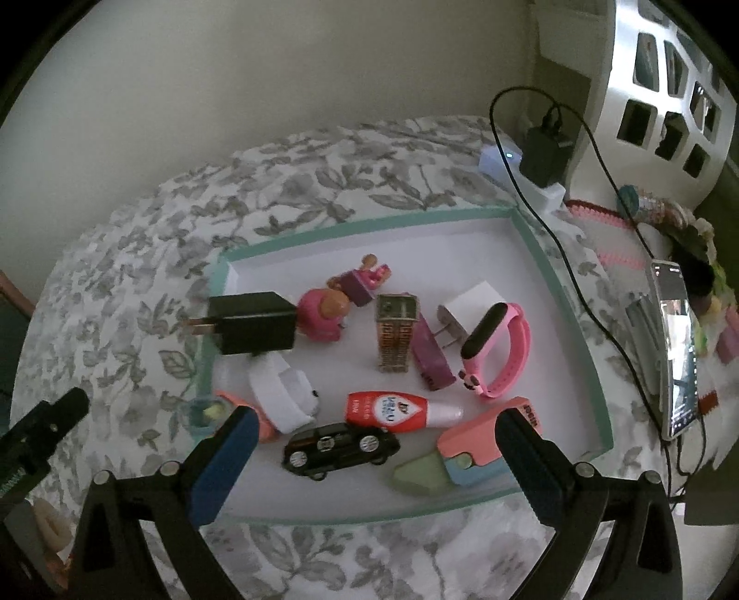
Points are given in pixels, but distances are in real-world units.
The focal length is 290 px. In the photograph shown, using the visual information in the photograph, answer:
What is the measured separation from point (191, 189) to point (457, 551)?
601mm

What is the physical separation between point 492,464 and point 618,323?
19.3 centimetres

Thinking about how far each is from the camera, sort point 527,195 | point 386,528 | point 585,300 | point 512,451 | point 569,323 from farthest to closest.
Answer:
point 527,195 > point 585,300 > point 569,323 > point 386,528 > point 512,451

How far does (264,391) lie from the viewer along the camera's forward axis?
15.9cm

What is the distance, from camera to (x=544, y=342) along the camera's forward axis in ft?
0.66

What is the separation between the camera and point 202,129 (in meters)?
0.39

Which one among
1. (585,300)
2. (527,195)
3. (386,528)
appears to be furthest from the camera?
(527,195)

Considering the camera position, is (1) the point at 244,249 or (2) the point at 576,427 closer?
(2) the point at 576,427

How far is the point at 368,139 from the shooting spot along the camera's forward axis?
37.6 centimetres

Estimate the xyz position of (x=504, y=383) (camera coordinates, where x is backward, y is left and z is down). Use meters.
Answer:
(-0.181, -0.090, 0.041)

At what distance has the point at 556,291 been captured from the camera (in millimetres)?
200

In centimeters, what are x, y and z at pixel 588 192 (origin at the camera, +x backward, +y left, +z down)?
(-27.9, -29.7, -18.4)

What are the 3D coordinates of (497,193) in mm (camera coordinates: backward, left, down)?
(-291, -147, -158)

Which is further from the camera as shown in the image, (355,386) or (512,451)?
(355,386)

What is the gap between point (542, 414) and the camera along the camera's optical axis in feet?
0.58

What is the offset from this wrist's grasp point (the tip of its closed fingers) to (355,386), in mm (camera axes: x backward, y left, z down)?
(-73, 15, 7)

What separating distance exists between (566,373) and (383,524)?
176mm

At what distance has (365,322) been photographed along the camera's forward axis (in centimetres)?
22.5

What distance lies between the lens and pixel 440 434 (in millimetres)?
179

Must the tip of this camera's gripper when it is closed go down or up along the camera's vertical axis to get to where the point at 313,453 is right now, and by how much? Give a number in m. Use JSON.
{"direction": "down", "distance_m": 0.039}

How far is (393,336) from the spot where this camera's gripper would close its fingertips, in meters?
0.04

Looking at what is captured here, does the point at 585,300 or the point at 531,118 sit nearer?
the point at 585,300

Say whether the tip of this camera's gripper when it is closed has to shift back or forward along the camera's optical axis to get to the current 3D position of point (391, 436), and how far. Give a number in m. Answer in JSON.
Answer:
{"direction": "forward", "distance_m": 0.029}

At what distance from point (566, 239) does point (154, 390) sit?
0.46 meters

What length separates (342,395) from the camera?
200 mm

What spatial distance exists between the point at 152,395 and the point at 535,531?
1.157ft

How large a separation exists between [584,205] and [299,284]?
37.7 cm
